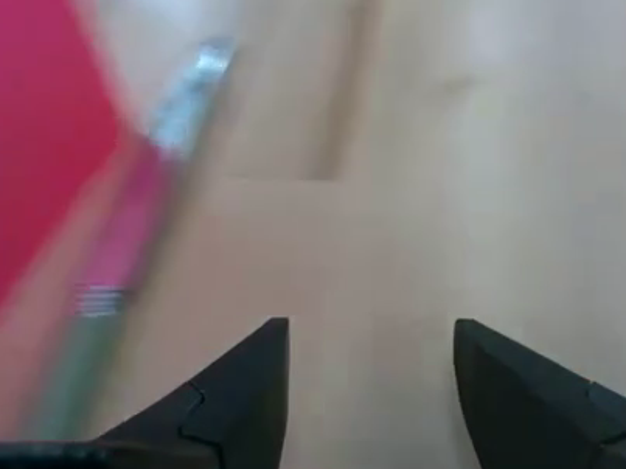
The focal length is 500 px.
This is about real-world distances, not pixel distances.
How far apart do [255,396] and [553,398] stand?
4.2cm

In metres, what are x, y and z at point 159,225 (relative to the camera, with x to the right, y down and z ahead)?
(-0.046, -0.002, 0.152)

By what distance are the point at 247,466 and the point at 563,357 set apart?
0.257 ft

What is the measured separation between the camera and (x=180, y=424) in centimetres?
6.1

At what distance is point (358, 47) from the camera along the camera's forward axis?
0.183 m

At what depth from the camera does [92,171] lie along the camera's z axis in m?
0.164

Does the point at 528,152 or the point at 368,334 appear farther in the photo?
the point at 528,152

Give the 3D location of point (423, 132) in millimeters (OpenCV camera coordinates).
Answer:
(34, -31, 155)

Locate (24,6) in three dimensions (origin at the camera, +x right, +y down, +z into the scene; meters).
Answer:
(-0.070, -0.055, 0.126)

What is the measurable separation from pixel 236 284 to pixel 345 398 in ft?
0.142

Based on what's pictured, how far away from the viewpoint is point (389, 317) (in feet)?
0.406

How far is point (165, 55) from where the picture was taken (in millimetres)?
201

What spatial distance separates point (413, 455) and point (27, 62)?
0.134 metres

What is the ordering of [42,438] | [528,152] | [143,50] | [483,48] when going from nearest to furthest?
[42,438] < [528,152] < [483,48] < [143,50]

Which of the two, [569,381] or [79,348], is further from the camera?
[79,348]

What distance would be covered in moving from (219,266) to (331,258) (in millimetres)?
31

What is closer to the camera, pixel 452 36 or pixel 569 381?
pixel 569 381

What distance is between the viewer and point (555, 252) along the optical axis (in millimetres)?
126

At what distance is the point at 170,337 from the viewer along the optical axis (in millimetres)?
131

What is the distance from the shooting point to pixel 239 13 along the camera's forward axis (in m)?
0.208

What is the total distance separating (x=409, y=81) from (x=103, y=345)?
0.124 m

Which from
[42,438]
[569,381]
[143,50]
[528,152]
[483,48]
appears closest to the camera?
[569,381]

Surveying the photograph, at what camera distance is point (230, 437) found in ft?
0.202
